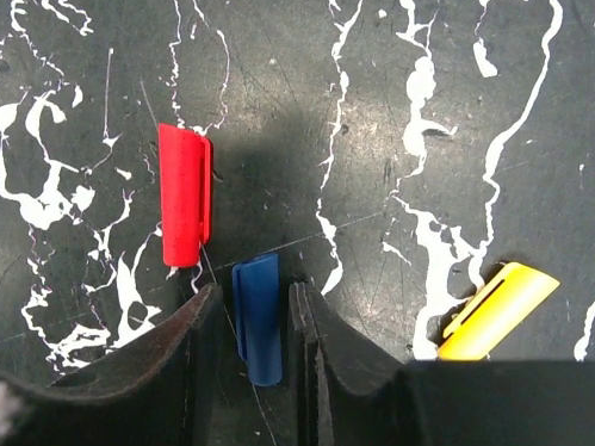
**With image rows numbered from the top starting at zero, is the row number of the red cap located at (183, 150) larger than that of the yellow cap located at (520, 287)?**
No.

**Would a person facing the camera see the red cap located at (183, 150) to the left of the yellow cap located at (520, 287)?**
No.

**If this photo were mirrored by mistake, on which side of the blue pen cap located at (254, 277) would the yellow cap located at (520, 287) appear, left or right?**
Left.

